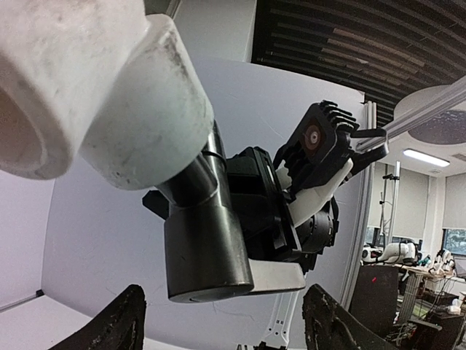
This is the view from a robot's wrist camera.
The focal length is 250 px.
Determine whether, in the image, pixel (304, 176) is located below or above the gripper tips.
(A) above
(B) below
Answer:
(A) above
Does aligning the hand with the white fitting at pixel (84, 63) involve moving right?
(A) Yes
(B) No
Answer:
(B) No
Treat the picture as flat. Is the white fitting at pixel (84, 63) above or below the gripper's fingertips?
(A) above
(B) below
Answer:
(A) above
